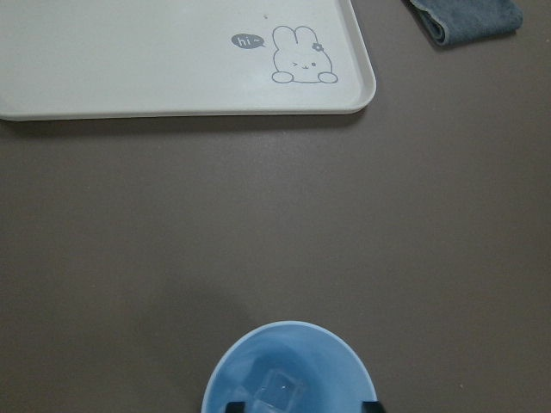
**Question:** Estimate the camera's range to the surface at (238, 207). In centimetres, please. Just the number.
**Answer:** 28.6

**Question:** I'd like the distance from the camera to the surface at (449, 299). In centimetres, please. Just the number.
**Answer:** 29.9

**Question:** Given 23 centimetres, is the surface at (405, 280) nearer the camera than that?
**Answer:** No.

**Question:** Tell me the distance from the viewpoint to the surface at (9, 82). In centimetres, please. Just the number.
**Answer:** 27.9

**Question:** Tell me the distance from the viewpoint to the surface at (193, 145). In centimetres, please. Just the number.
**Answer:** 29.6

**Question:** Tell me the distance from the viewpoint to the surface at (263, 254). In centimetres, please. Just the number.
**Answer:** 27.8

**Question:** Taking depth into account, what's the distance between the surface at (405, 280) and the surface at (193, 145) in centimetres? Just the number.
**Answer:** 18.5

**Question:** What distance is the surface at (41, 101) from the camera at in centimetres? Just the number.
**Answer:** 28.0

